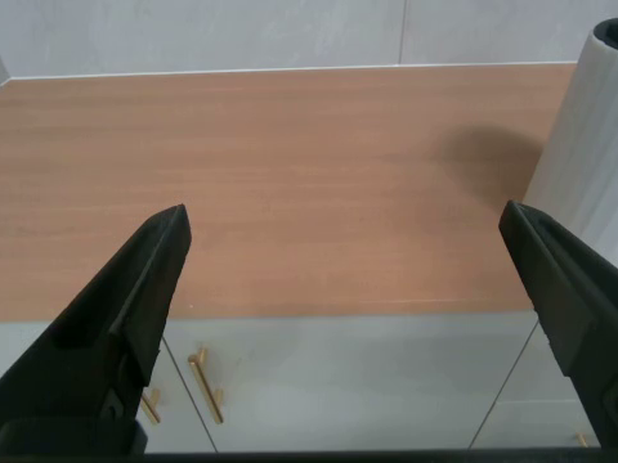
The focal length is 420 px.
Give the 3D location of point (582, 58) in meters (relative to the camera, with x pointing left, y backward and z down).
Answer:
(-0.239, -0.357, -0.151)

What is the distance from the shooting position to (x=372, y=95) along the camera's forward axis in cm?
73.3

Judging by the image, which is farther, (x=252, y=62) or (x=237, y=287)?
(x=252, y=62)

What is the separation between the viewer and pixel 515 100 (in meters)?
0.709

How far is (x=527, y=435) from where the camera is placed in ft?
2.271

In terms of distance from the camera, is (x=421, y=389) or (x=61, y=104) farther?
(x=61, y=104)

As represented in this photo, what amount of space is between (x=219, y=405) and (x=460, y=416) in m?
0.352

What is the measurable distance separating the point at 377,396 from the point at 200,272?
294 millimetres

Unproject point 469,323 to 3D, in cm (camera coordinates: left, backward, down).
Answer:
(-16.6, -42.7, 9.6)

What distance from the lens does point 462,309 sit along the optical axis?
1.282 ft

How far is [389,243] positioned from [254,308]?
0.160 meters

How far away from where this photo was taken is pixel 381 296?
0.396 meters

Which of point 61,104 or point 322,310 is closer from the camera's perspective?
point 322,310

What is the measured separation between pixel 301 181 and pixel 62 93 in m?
0.544

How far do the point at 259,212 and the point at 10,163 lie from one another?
15.24 inches

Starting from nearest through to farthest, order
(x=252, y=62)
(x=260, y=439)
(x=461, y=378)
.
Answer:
(x=461, y=378)
(x=260, y=439)
(x=252, y=62)

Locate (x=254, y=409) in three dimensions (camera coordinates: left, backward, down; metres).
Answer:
(0.075, -0.563, 0.242)

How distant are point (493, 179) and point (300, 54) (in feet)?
1.545

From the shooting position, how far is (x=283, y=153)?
59.2 cm

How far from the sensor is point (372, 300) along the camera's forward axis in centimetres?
39.4

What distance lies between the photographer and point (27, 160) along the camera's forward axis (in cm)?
60.3

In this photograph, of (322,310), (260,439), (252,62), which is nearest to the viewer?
(322,310)

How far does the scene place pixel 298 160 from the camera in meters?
0.579
